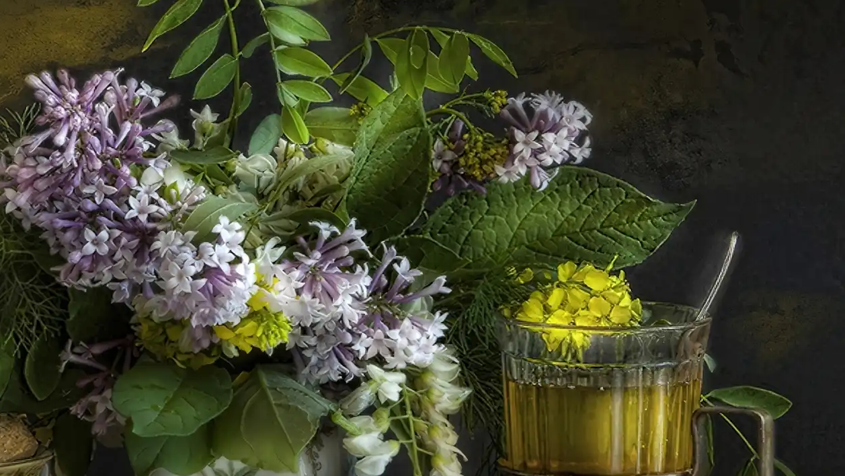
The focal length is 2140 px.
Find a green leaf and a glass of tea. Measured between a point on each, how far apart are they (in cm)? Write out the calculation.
Green leaf: pixel (556, 221), depth: about 85.3 cm
Glass of tea: pixel (603, 394), depth: about 79.3 cm
Offset in the image plane: about 6.6 cm
Depth offset = 85.3 - 79.3 = 6.0 cm
Straight-line distance = sqrt(offset in the image plane^2 + depth offset^2) = sqrt(6.6^2 + 6.0^2) = 8.9 cm
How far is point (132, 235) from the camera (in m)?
0.80
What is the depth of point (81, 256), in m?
0.80
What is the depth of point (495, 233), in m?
0.86
